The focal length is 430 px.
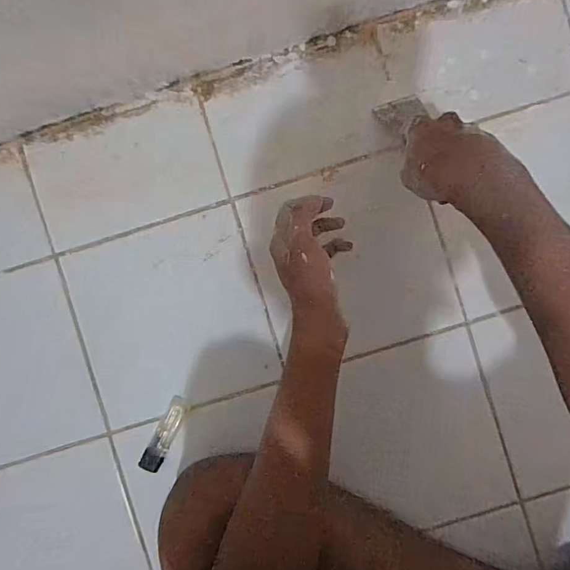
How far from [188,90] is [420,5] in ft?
0.863

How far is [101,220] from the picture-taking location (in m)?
0.470

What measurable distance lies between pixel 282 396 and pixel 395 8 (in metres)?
0.420

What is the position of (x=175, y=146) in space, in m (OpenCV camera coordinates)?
(-0.119, -0.149, 0.470)

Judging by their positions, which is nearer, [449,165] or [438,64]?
[449,165]

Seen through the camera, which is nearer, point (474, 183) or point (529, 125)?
point (474, 183)

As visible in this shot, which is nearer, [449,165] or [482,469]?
[449,165]

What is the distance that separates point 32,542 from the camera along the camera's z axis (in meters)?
0.540

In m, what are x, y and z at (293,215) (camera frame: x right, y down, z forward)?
(0.006, -0.056, 0.348)

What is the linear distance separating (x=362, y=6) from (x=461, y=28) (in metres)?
0.108

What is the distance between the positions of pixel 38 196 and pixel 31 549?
0.439m

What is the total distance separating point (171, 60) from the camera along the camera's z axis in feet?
1.471

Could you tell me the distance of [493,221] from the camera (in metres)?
0.298

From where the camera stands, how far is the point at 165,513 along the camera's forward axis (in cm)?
40.0

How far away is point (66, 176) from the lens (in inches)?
18.37

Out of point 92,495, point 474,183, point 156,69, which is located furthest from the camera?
point 92,495

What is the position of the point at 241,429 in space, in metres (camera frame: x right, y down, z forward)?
(-0.047, 0.157, 0.468)

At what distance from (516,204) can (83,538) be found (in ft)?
2.121

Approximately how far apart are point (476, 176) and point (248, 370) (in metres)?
0.292

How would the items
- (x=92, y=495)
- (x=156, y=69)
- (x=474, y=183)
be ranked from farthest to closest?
(x=92, y=495) > (x=156, y=69) > (x=474, y=183)

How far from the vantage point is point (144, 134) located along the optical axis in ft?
1.537

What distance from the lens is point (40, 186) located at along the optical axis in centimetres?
46.4

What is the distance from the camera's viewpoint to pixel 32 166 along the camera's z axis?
465 millimetres
